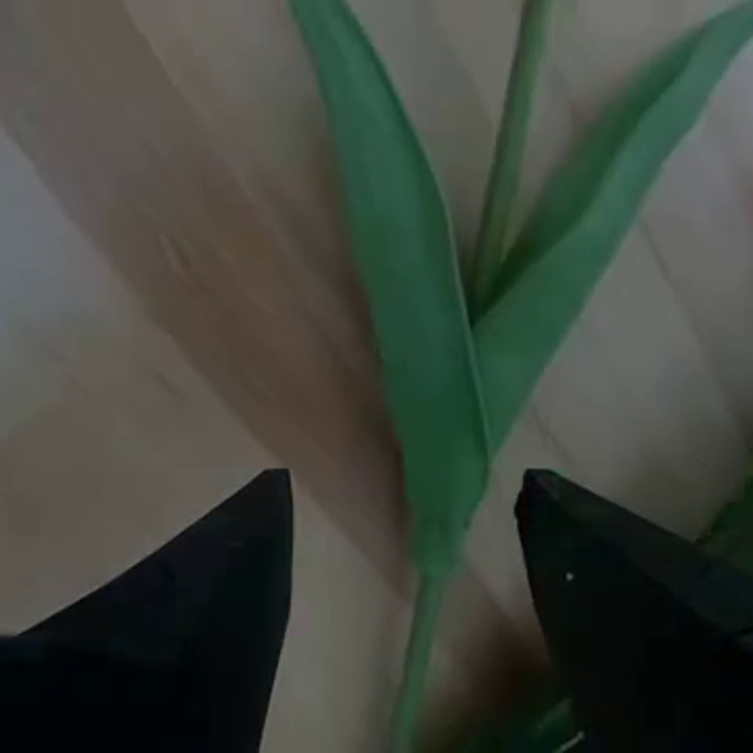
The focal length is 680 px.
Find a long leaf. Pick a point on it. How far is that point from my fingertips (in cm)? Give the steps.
Where the fingertips would meet: pixel (416, 495), depth ≈ 10.9 cm
Long leaf: pixel (582, 218), depth ≈ 12.1 cm
Forward = object depth - fingertip depth = 12.1 - 10.9 = 1.2 cm
Right of the fingertips ≈ 3.1 cm
Down from the fingertips ≈ -4.7 cm
Total distance = √(forward² + right² + down²) = √(1.2² + 3.1² + (-4.7)²) = 5.8 cm
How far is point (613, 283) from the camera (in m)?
0.132
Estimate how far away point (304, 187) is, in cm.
11.9
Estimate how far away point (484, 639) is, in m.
0.143
